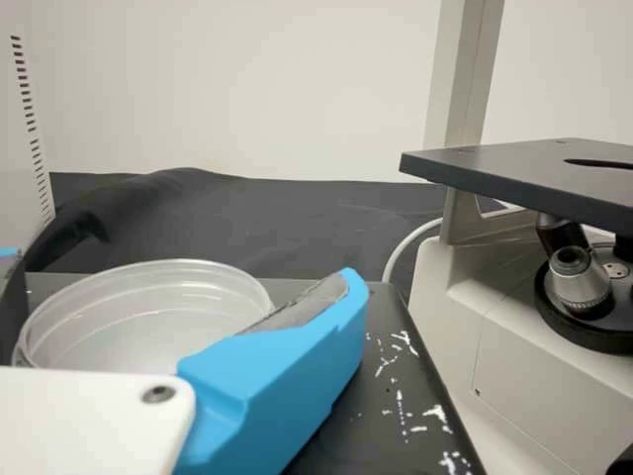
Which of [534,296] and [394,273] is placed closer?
[534,296]

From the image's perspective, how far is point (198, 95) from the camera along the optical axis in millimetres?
1022

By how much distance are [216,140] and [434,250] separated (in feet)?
2.801

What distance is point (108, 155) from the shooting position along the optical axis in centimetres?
109.8

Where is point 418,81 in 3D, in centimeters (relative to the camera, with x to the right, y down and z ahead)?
(22.9, -34.8, 97.5)

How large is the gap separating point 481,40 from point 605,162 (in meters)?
0.123

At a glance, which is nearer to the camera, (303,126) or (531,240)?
(531,240)

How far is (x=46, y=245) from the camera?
544mm

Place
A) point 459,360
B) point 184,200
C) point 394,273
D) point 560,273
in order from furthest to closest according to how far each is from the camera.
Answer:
point 184,200, point 394,273, point 459,360, point 560,273

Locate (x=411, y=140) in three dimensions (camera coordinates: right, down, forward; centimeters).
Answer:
(22.5, -22.9, 102.4)

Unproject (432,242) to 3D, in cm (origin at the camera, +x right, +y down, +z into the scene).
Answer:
(8.4, 0.5, 31.5)

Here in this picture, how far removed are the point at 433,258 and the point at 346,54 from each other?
0.773 m

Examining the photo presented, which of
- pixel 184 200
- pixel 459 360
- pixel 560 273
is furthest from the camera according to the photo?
pixel 184 200

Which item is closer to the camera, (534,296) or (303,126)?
(534,296)

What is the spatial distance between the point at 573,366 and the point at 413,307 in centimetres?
12.5

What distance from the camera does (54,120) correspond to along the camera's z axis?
1.070 metres

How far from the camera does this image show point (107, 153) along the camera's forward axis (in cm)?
109.6

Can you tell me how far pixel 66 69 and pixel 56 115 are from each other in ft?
0.377

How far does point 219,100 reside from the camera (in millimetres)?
1022

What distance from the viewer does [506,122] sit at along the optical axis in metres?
0.954

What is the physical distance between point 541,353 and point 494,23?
0.759 ft

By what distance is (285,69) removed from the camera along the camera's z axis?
985mm

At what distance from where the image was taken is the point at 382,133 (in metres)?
1.022
